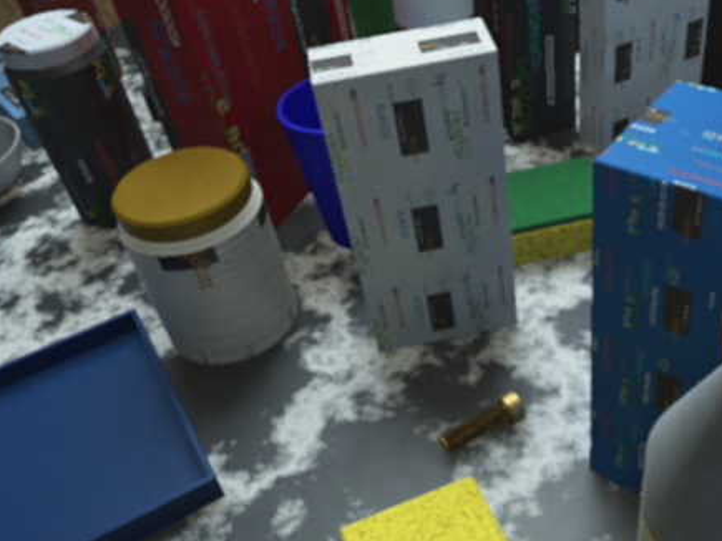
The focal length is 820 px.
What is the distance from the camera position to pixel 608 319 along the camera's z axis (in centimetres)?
35.6

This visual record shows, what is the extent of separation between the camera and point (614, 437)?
1.322 feet

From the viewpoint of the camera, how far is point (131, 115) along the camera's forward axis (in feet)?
2.207

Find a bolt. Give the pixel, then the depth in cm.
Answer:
(485,422), 46.1 cm

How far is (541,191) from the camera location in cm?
58.4

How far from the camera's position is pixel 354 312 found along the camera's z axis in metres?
0.574

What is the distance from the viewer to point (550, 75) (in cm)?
66.8

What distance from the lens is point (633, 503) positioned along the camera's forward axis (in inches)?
16.39

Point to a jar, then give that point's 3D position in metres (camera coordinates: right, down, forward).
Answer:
(75,107), at (-0.201, -0.115, 0.633)
